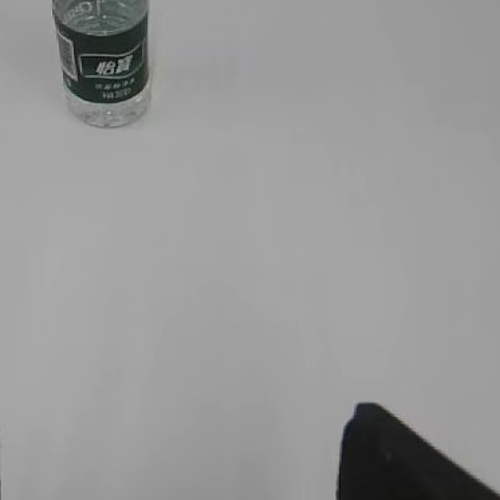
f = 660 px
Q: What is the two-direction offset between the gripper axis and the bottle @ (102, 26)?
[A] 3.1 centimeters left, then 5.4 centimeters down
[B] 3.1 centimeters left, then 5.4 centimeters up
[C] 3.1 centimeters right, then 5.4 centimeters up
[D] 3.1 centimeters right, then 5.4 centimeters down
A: [B]
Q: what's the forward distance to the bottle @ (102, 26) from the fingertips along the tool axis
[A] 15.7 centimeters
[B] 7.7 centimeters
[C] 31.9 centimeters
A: [C]
